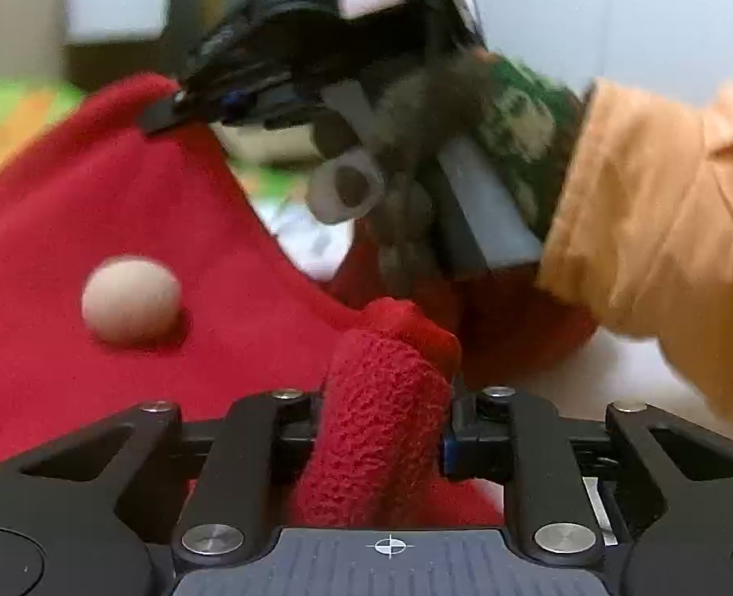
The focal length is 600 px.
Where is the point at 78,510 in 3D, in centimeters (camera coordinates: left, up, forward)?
(3.7, -2.8, 6.7)

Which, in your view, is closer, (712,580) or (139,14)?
(712,580)

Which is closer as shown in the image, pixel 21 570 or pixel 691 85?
pixel 21 570

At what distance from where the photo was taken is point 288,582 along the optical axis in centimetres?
5.9

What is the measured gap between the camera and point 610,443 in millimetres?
91

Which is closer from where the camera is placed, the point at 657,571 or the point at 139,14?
the point at 657,571

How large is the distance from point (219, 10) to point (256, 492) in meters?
1.105

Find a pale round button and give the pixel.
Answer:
(132, 303)

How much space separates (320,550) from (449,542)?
0.015 m

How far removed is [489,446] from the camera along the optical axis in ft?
0.329

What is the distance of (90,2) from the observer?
119.7 centimetres

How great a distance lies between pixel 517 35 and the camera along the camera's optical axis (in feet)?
3.734

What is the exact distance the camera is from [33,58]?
1148mm

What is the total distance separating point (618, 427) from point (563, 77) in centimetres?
110.2

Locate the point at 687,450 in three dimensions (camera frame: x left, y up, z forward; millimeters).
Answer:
(-49, -25, 82)

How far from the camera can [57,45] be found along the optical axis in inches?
46.25

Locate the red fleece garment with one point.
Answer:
(68, 252)

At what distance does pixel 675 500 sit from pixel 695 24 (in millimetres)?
919

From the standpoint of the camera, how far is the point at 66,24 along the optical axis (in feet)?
3.918
